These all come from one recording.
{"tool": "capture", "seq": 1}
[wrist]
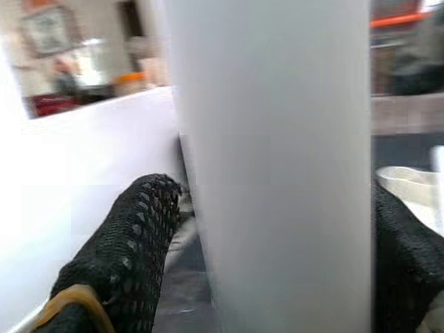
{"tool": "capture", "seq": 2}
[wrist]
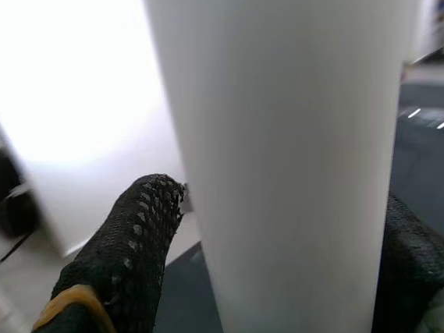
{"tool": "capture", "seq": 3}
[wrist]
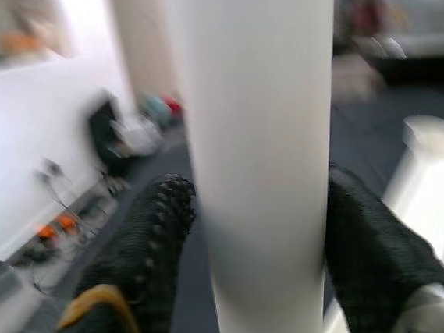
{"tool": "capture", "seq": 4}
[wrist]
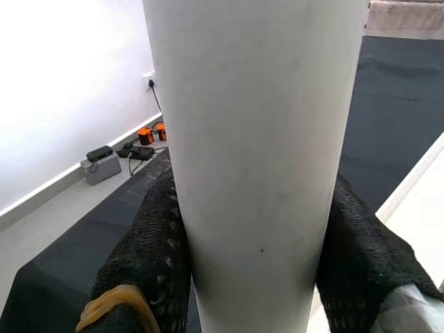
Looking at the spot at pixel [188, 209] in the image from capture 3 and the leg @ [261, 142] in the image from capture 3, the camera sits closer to the leg @ [261, 142] in the image from capture 3.
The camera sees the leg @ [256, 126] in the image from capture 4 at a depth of 2.0 inches.
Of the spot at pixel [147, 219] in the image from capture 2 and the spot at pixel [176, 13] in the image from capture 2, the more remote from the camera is the spot at pixel [147, 219] in the image from capture 2.
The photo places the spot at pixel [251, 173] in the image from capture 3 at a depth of 2.7 inches.
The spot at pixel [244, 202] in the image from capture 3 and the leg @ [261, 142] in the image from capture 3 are 0.6 inches apart.
